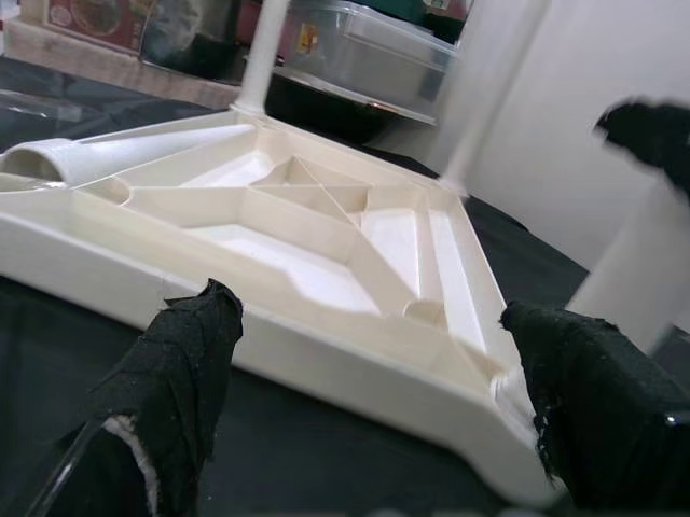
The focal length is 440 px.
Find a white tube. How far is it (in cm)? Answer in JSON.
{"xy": [250, 101], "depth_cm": 51.1}
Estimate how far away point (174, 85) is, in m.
0.815
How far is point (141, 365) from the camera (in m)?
0.065
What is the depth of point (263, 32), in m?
0.497
